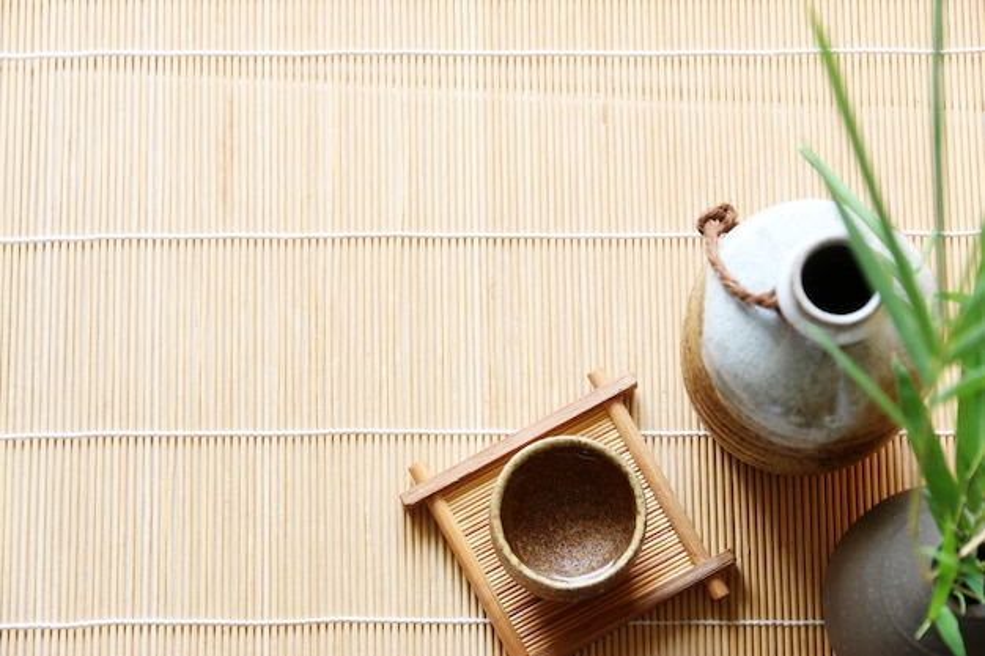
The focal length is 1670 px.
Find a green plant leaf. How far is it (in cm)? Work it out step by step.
Location: (878, 202)
Edges: (812, 16), (929, 378)
Span in pixels = sqrt((929 - 812)^2 + (378 - 16)^2) = 380 px
Real span ≈ 10.2 cm
Distance from the camera = focal length * real span / span in pixels = 1670 * 10.2 / 380 = 44.8 cm
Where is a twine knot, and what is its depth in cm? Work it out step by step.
Location: (712, 236)
Edges: (705, 211), (767, 309)
Span in pixels = sqrt((767 - 705)^2 + (309 - 211)^2) = 116 px
Real span ≈ 3.7 cm
Distance from the camera = focal length * real span / span in pixels = 1670 * 3.7 / 116 = 53.3 cm
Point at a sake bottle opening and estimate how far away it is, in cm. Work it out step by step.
Location: (834, 280)
Edges: (814, 250), (856, 310)
Span in pixels = sqrt((856 - 814)^2 + (310 - 250)^2) = 73 px
Real span ≈ 2.3 cm
Distance from the camera = focal length * real span / span in pixels = 1670 * 2.3 / 73 = 52.6 cm
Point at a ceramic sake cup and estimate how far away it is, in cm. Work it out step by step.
Location: (567, 518)
Edges: (567, 600), (568, 436)
Span in pixels = sqrt((568 - 567)^2 + (600 - 436)^2) = 164 px
Real span ≈ 5.9 cm
Distance from the camera = focal length * real span / span in pixels = 1670 * 5.9 / 164 = 60.1 cm
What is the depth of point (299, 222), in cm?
64.2
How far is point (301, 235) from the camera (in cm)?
64.0
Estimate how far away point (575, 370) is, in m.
0.63
